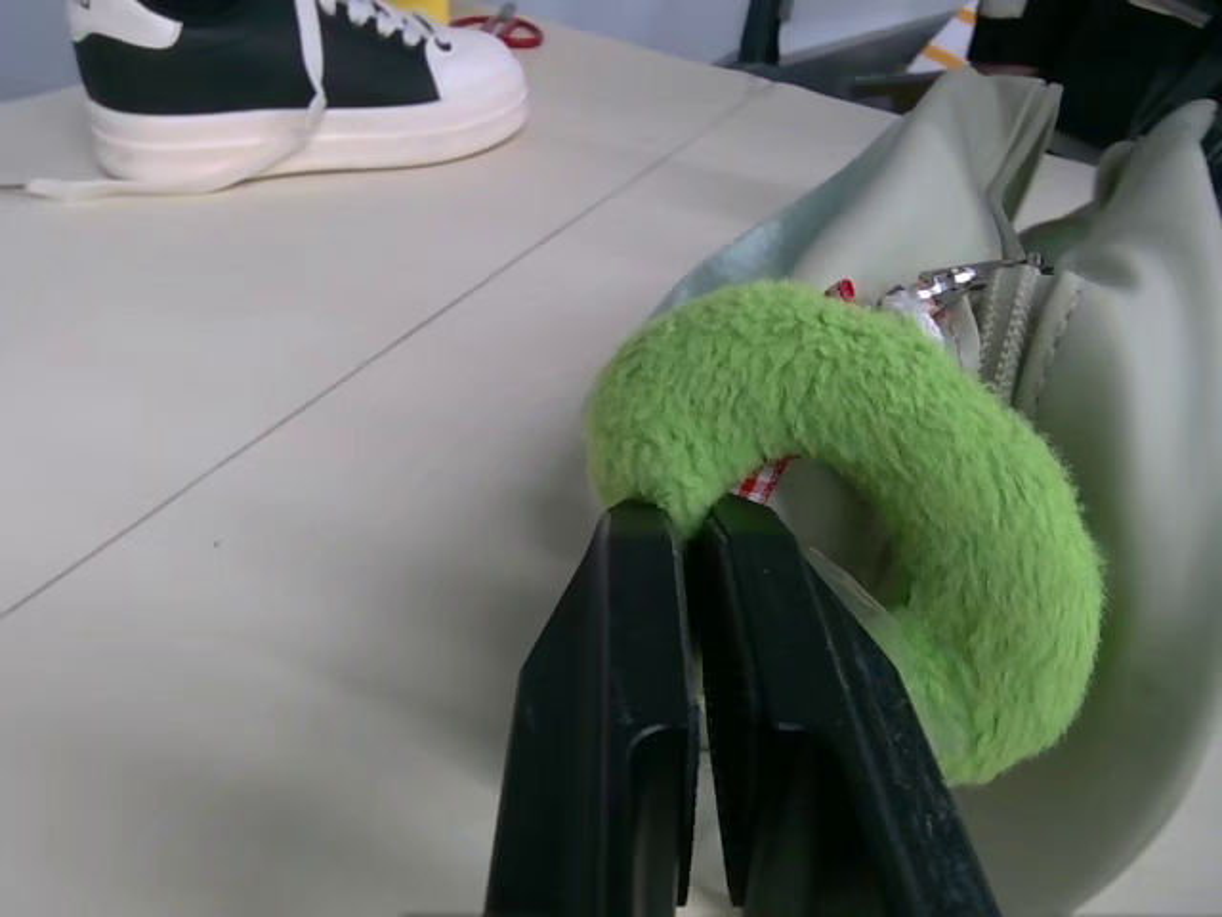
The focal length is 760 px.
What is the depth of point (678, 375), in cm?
9.3
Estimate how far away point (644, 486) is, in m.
0.091
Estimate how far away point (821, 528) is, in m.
0.097
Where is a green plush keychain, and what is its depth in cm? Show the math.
Pixel: (757, 373)
Edges: (652, 323), (1088, 679)
Span in pixels = sqrt((1088 - 652)^2 + (679 - 323)^2) = 563 px
Actual span ≈ 6.4 cm
Depth = focal length * actual span / span in pixels = 760 * 6.4 / 563 = 8.6 cm
